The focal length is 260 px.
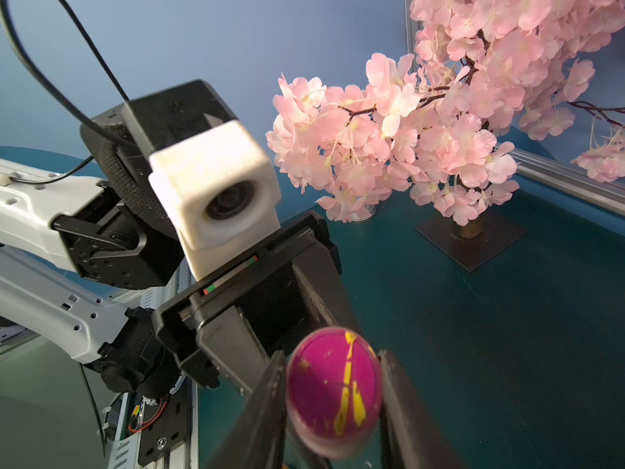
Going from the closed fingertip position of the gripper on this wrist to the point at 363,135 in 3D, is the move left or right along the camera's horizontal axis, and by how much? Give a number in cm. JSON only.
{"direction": "right", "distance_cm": 3.9}

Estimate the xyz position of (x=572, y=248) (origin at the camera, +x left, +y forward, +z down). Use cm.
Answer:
(-44.6, 42.4, 2.2)

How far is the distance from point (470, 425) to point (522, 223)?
1.192ft

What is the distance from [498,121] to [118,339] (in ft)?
1.748

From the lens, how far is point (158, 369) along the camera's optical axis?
40.2cm

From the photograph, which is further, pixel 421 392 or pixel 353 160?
pixel 421 392

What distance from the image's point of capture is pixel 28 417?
0.515 metres

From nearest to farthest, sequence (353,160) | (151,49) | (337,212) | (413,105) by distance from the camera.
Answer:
1. (413,105)
2. (353,160)
3. (337,212)
4. (151,49)

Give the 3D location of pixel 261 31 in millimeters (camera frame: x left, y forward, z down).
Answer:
(104, 538, -397)

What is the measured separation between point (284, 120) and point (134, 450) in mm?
488

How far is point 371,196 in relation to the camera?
0.757ft

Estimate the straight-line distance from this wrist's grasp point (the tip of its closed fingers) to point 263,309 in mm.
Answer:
58

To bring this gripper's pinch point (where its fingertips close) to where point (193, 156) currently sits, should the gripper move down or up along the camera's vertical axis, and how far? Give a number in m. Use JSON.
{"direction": "up", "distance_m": 0.067}

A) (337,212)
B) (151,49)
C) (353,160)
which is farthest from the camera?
(151,49)

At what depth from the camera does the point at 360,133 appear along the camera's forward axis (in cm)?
22.8

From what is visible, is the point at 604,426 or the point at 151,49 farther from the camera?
the point at 151,49

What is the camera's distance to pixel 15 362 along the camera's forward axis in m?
0.629

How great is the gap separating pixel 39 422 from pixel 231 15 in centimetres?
76.7

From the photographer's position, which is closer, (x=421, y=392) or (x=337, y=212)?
(x=337, y=212)

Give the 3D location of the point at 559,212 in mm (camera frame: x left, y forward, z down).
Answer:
(-484, 480, -40)

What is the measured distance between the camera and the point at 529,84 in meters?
0.244

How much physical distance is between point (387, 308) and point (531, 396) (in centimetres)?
20.5

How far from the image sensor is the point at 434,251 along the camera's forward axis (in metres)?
0.504

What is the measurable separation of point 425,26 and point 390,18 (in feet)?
1.227

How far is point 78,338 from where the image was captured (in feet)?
1.143

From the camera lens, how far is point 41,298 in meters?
0.325

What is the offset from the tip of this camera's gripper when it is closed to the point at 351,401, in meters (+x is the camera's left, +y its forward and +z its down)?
(-0.005, -0.015, 0.002)
